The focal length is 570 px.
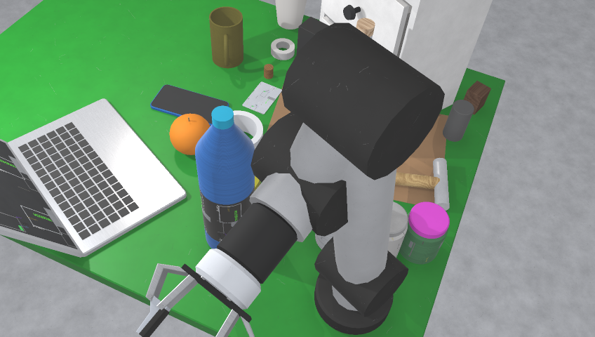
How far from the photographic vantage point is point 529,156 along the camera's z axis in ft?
6.97

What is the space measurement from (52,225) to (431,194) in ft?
2.26

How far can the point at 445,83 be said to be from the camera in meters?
1.18

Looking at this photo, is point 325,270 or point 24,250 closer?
point 325,270

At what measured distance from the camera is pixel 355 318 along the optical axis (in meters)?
0.91

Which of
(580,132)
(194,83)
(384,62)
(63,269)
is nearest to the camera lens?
(384,62)

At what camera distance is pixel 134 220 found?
3.349ft

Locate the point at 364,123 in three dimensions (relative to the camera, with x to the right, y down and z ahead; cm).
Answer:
(5.4, -3.6, 45.8)

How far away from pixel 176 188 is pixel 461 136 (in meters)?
0.59

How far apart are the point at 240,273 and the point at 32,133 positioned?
2.480 ft

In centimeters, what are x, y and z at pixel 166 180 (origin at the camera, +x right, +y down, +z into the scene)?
(-24.7, 2.3, 107.8)

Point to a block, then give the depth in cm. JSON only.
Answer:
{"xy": [477, 95], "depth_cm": 121.4}

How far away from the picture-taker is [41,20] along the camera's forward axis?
53.72 inches

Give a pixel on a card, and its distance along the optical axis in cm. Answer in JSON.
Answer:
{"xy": [262, 97], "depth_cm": 124.4}

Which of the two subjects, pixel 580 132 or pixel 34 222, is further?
pixel 580 132

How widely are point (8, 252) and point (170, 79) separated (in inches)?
35.62

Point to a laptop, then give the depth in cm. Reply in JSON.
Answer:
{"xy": [81, 182], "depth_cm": 106.5}

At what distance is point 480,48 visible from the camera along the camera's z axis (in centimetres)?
249.9

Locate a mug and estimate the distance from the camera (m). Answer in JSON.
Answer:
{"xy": [226, 36], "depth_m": 1.213}

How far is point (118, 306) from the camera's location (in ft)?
5.48

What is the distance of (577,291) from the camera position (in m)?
1.79
